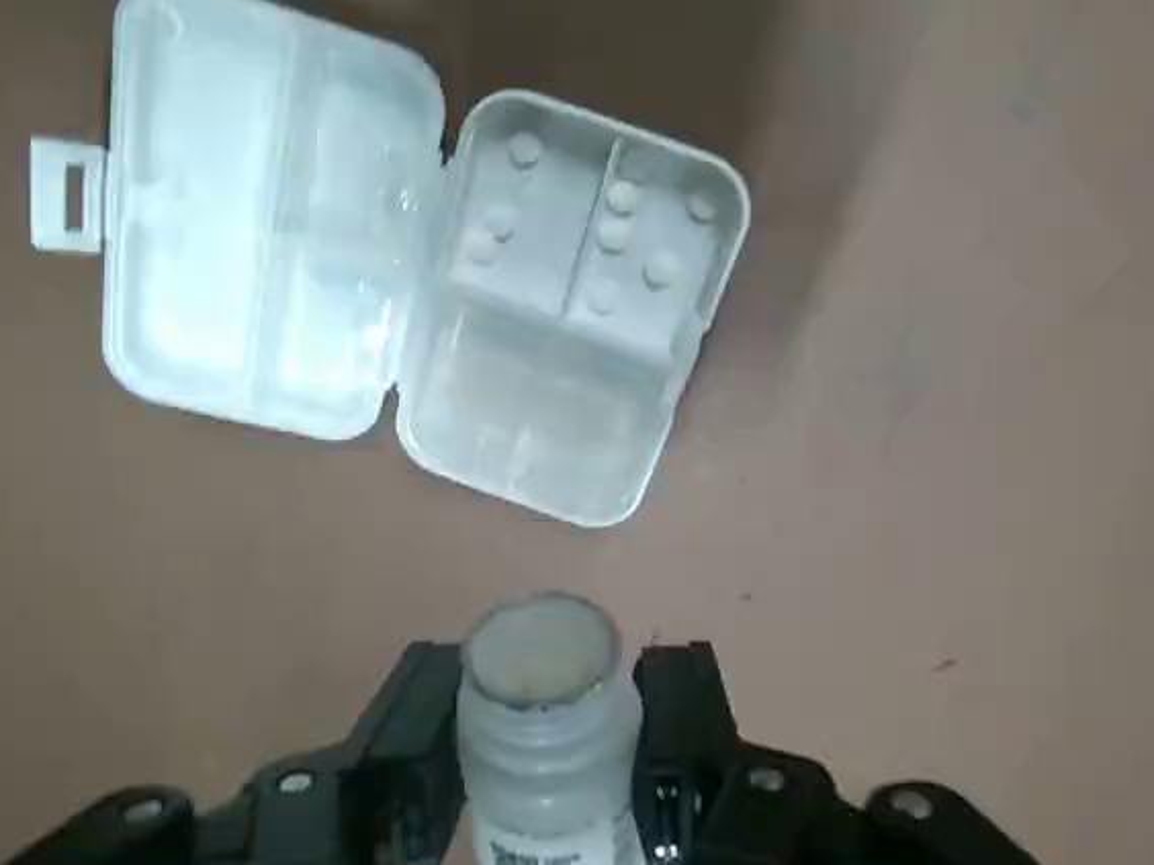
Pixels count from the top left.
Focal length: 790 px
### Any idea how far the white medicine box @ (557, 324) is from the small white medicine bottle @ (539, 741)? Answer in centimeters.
12.5 centimeters

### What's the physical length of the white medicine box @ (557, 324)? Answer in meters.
0.162 meters

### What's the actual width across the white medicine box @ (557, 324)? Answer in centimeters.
10.7 centimeters

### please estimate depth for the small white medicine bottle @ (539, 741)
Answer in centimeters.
11.0 centimeters

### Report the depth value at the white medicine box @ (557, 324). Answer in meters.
0.212 meters

